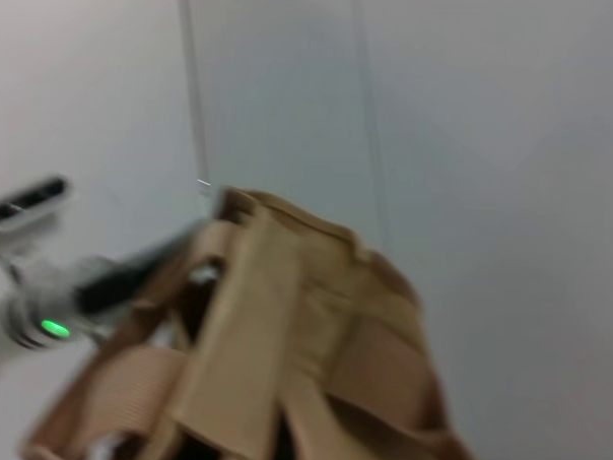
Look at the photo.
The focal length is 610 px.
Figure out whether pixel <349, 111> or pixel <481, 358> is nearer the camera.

pixel <481, 358>

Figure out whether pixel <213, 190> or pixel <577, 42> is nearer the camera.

pixel <577, 42>

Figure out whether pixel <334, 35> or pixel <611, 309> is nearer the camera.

pixel <611, 309>

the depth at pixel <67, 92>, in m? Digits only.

0.936

